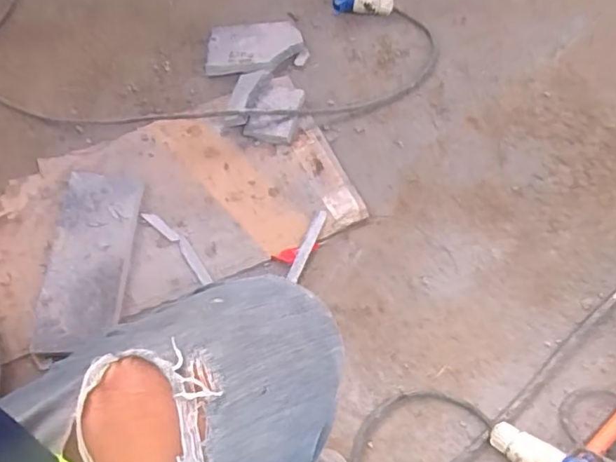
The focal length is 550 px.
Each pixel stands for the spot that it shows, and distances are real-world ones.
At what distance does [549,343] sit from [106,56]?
0.982 metres

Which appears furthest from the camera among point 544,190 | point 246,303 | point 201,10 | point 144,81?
point 201,10

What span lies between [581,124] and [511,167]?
0.548 ft

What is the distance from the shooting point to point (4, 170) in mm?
985

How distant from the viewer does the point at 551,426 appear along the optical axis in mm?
701

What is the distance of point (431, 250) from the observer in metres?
0.850

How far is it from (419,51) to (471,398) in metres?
0.658

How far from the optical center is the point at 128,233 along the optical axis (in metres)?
0.887

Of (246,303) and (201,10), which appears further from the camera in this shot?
(201,10)

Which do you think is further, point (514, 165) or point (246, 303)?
point (514, 165)

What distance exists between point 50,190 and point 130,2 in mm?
548

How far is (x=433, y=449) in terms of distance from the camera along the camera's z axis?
69.4cm

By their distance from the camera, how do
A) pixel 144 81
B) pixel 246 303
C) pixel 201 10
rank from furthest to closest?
pixel 201 10 > pixel 144 81 > pixel 246 303

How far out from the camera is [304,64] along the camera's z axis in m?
1.054

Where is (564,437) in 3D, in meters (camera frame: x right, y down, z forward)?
(0.338, 0.271, 0.694)

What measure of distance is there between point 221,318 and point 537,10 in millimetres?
1090

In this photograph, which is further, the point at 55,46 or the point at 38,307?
the point at 55,46

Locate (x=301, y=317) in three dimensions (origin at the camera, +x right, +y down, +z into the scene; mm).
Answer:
(-3, 47, 300)

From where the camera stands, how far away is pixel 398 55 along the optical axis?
3.460ft

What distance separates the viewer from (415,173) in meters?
0.914

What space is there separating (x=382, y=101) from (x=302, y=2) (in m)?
0.308

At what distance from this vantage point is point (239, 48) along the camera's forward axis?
1.052 meters

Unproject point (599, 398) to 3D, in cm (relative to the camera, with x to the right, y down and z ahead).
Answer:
(39.4, 22.6, 71.2)
